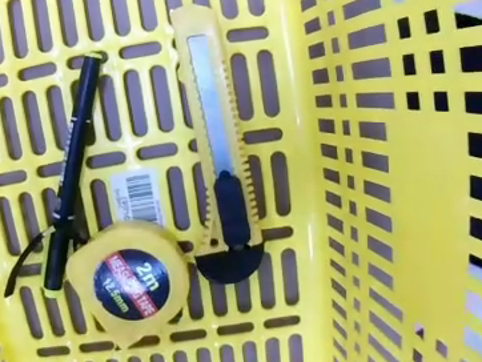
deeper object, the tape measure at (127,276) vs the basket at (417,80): tape measure
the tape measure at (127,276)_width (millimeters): 57
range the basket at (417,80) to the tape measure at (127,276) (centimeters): 16.5
